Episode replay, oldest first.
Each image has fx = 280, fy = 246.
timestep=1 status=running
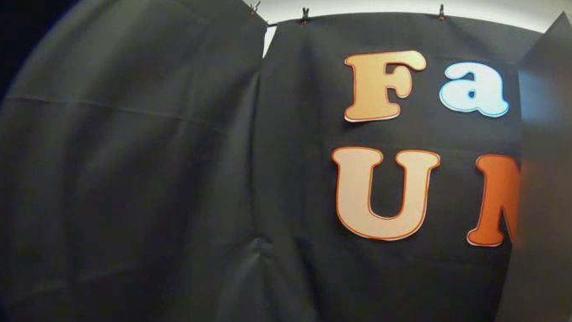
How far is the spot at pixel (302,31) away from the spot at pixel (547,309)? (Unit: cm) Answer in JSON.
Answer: {"value_cm": 127.8}
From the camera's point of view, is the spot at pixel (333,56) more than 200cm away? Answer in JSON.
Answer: {"value": false}
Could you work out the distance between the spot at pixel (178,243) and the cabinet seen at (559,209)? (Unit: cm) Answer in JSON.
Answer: {"value_cm": 88.3}
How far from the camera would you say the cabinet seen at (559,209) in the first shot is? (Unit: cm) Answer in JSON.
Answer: {"value_cm": 29.0}
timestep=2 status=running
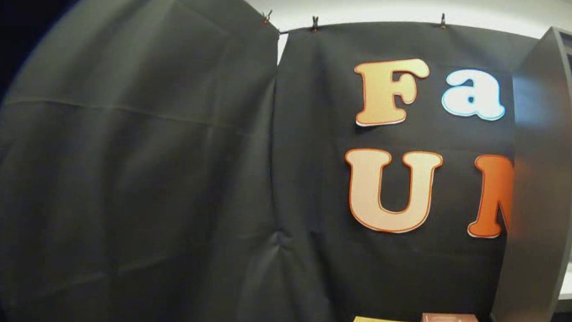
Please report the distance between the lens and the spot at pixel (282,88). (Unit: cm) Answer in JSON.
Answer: {"value_cm": 111.4}
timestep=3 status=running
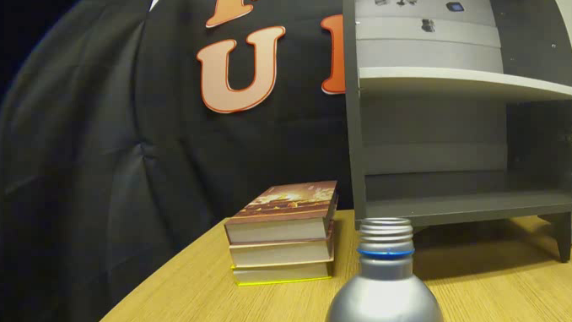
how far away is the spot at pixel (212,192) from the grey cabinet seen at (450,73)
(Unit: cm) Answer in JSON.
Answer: {"value_cm": 86.9}
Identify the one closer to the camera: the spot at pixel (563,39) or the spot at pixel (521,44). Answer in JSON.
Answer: {"value": "spot at pixel (563,39)"}
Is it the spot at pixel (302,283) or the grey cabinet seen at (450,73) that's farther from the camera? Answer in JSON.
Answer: {"value": "spot at pixel (302,283)"}
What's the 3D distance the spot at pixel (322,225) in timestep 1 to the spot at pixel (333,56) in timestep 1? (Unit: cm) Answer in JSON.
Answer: {"value_cm": 69.9}
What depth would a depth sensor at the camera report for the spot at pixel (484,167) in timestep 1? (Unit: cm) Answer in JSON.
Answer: {"value_cm": 65.9}
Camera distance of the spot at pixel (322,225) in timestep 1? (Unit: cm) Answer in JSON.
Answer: {"value_cm": 88.6}
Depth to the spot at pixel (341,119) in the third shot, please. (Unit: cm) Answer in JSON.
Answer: {"value_cm": 79.3}
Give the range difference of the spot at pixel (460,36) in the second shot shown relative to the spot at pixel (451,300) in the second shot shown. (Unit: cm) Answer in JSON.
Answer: {"value_cm": 15.8}
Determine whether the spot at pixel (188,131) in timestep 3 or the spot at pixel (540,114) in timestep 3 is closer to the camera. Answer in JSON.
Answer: {"value": "spot at pixel (540,114) in timestep 3"}
